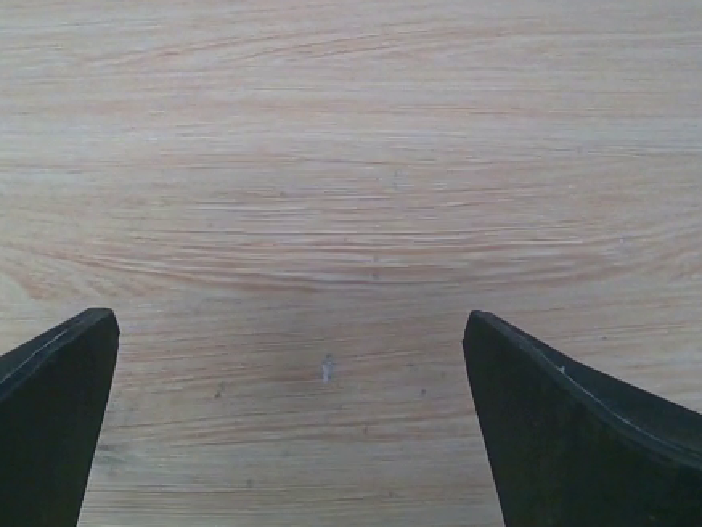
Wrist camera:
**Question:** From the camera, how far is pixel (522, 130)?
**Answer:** From where the picture was taken, pixel (522, 130) is about 0.270 metres away.

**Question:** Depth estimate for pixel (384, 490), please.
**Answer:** The camera sees pixel (384, 490) at a depth of 0.191 metres.

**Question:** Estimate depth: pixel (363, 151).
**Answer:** In camera coordinates, pixel (363, 151) has a depth of 0.261 metres.

